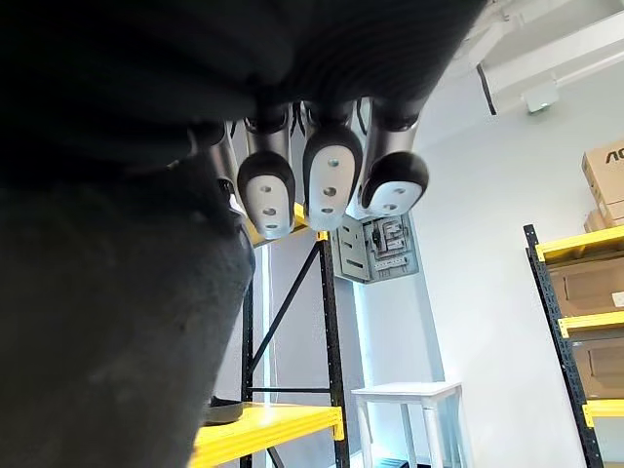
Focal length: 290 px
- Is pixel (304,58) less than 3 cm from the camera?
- No.
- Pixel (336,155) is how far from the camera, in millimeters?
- Roughly 95 mm.
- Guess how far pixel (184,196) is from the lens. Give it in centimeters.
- Estimated at 9 cm.
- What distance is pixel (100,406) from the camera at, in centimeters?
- Roughly 7 cm from the viewpoint.
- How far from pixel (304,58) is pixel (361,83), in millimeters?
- Looks like 15 mm.
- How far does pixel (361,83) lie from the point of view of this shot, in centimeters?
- About 7 cm from the camera.
